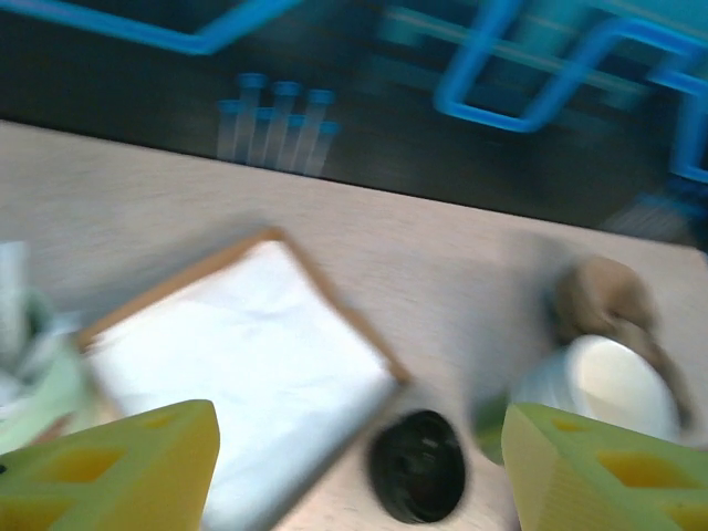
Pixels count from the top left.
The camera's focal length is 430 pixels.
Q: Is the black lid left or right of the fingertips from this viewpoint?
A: right
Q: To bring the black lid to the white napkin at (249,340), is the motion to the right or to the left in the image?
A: left
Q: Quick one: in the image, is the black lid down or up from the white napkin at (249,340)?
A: down
